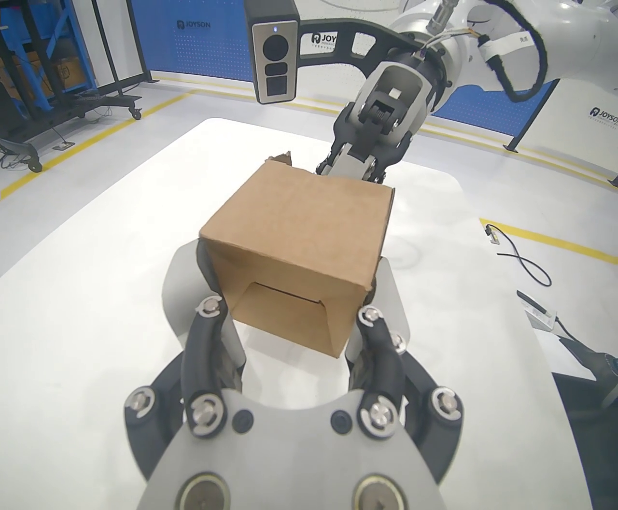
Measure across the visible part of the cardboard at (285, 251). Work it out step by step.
Real size: about 7.9 cm
Endpoints: (201, 229), (374, 275)
Size in the image = sqrt((374 - 201)^2 + (275 - 229)^2) = 179 px
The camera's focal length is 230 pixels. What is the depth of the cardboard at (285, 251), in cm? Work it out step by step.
Depth = focal length * real size / size in the image = 230 * 7.9 / 179 = 10.2 cm
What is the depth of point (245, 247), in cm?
9.9
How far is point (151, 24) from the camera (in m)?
2.35
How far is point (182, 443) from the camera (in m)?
0.05
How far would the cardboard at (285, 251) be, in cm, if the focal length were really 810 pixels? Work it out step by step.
Depth = focal length * real size / size in the image = 810 * 7.9 / 179 = 35.7 cm
